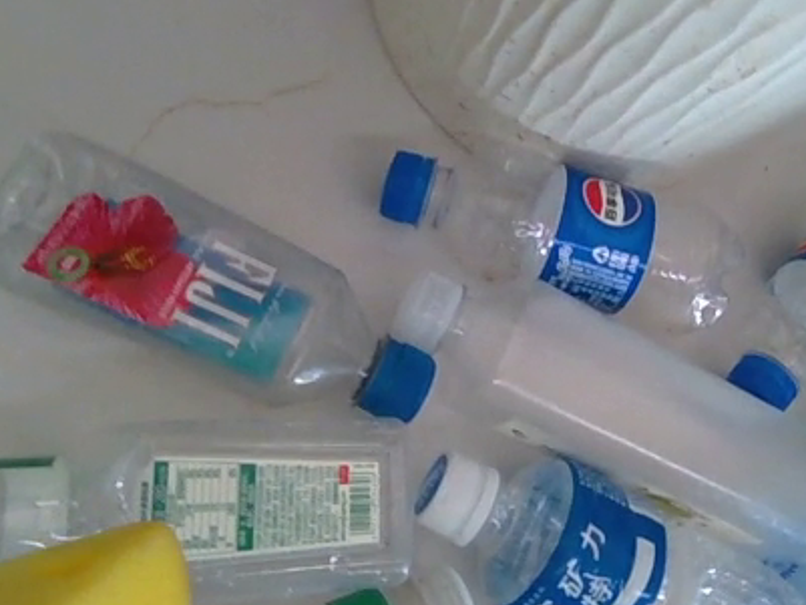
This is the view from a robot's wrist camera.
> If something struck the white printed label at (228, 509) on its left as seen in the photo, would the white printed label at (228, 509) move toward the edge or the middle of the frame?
the middle
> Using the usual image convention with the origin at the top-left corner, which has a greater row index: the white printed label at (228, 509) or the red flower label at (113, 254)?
the white printed label
